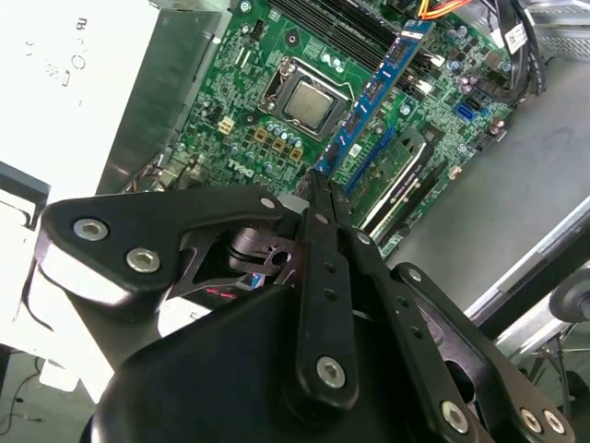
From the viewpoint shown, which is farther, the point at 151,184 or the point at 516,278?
the point at 151,184

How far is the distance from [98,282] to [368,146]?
298 millimetres

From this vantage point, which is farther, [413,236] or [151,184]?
[413,236]

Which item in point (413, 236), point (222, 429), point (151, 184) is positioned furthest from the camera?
point (413, 236)

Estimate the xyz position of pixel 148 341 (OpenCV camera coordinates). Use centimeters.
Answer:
(-2.9, 2.5, 7.2)

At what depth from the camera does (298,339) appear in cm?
7.0

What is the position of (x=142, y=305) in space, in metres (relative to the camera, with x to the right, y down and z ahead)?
(-0.030, 0.017, 0.071)

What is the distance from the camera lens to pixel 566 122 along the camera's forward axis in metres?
0.262

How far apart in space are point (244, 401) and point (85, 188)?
18.7 cm

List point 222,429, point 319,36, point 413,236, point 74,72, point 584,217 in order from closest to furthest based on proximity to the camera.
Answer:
point 222,429, point 74,72, point 584,217, point 319,36, point 413,236

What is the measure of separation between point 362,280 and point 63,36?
0.569 ft

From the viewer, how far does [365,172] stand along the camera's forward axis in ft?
1.083

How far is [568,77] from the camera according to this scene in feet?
0.916

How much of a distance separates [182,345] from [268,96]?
0.915ft

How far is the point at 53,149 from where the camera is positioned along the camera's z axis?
193 millimetres

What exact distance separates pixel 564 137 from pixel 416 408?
0.271m

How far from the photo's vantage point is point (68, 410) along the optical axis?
1.782m

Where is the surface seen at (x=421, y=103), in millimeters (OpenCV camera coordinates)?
(111, -100, 316)

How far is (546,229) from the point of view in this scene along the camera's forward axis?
0.214m

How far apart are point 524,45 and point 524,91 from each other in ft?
0.260

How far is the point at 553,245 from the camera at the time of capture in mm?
205

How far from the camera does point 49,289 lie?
7.4 centimetres
